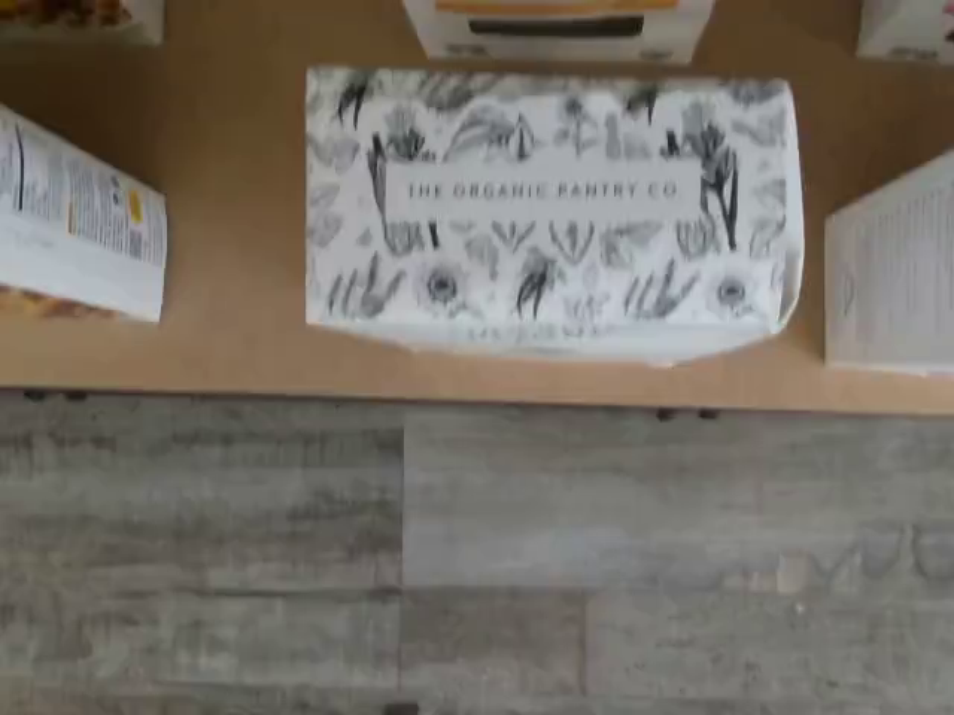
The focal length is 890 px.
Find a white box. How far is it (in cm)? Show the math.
Position in the image: (558, 30)
Edge pixels: (418, 32), (702, 32)
Apparent size = 702 - 418 = 284 px
True size ≈ 11.7 cm
Depth = focal length * true size / apparent size = 890 * 11.7 / 284 = 36.7 cm
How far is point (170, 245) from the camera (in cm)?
41.5
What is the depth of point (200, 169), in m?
0.415
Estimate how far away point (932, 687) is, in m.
0.457
